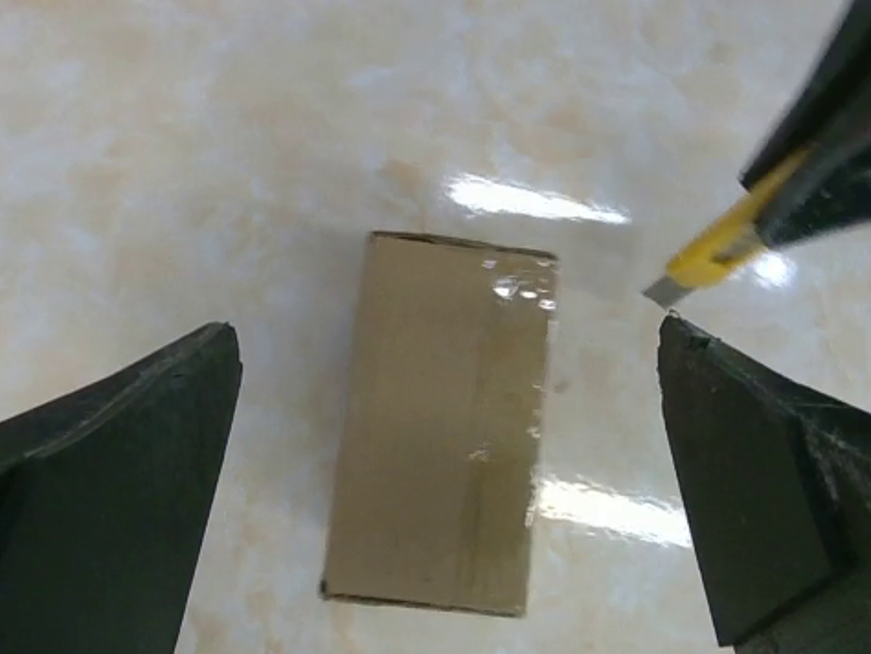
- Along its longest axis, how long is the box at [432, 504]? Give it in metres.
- around 0.109 m
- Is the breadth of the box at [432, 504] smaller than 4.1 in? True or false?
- true
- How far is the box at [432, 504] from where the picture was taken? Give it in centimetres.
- around 21.3 cm
